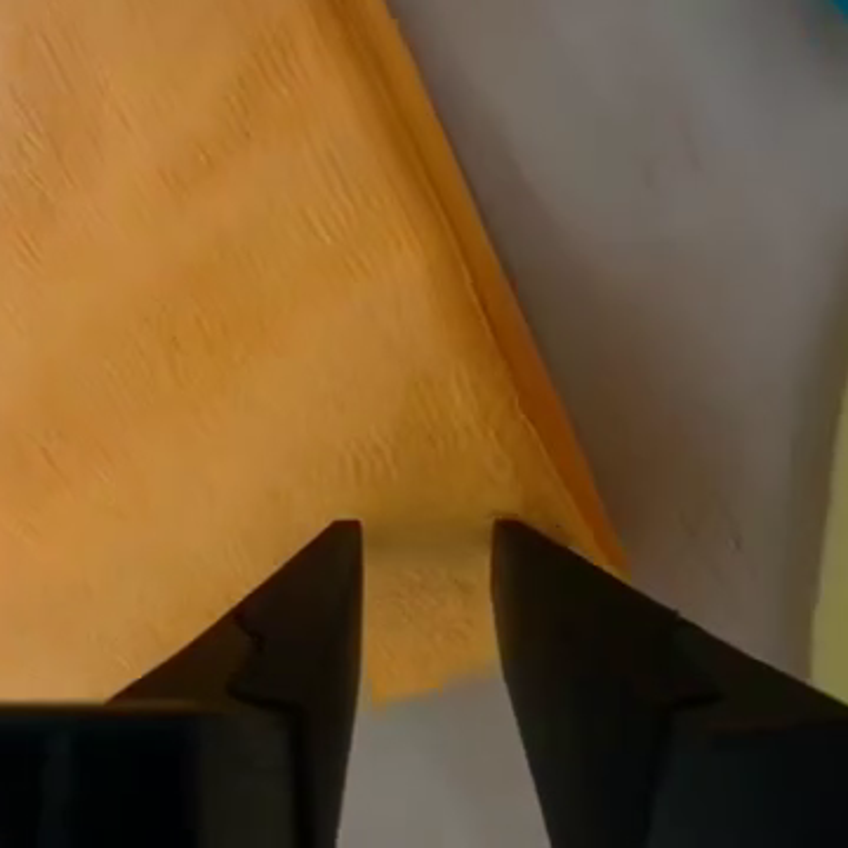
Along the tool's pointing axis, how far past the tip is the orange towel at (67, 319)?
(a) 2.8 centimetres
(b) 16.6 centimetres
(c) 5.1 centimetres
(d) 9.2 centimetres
(c) 5.1 centimetres
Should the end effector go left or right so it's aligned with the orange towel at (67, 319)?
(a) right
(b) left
(b) left
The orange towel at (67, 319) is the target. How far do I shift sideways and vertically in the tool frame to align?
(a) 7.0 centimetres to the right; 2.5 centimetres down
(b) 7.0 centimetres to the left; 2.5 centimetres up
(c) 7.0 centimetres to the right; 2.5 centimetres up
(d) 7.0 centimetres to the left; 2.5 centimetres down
(b) 7.0 centimetres to the left; 2.5 centimetres up
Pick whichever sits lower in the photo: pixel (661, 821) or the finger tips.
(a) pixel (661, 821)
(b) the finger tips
(a) pixel (661, 821)
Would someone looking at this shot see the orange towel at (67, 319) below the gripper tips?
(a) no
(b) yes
(a) no
